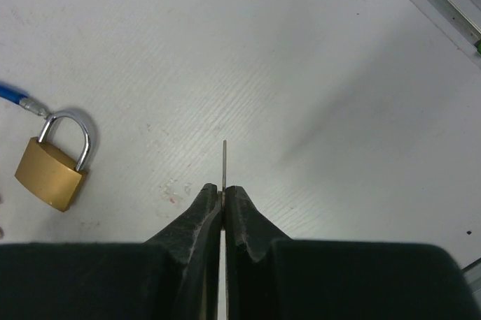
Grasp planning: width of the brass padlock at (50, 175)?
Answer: 6.0 centimeters
